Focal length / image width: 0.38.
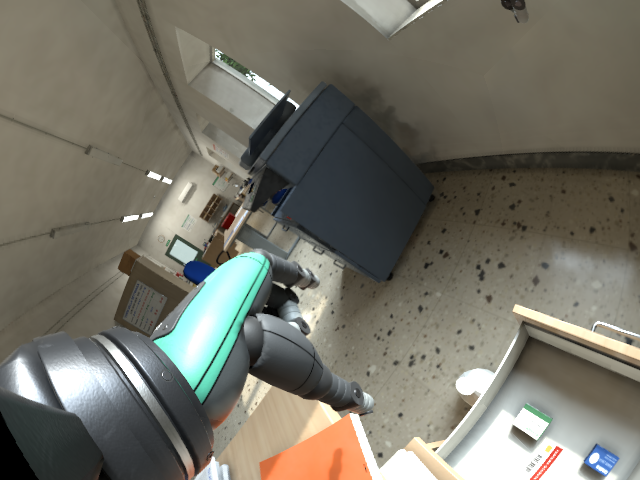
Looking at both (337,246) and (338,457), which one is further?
(337,246)

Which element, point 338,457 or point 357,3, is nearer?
point 338,457

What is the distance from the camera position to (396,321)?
1.178 metres

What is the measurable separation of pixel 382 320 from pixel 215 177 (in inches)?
361.05

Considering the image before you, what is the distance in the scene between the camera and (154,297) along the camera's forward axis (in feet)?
12.911

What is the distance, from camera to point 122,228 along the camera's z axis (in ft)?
17.801

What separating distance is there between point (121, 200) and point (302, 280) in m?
6.513

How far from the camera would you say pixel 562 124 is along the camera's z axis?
556 millimetres

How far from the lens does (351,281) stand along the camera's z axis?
5.549ft

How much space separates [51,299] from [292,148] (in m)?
5.334

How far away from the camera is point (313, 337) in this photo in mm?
1668

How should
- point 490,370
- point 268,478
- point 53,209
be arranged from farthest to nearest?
point 53,209, point 490,370, point 268,478

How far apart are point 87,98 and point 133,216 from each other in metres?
4.981

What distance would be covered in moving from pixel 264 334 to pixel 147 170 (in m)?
6.954

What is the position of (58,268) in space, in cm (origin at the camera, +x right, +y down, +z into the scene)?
(-486.7, 53.0, 258.9)

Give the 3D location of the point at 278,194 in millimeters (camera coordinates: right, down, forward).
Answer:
(-550, -603, 3144)

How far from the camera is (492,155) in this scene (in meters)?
1.039

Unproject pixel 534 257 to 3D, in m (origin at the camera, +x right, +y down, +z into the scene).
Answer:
(0.880, 0.072, 0.719)

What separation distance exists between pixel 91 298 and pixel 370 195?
5.896 meters

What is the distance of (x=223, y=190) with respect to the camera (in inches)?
351.46

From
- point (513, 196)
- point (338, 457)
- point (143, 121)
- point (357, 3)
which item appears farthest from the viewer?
point (143, 121)

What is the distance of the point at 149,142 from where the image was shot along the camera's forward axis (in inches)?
166.85

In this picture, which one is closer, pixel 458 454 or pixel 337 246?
pixel 458 454
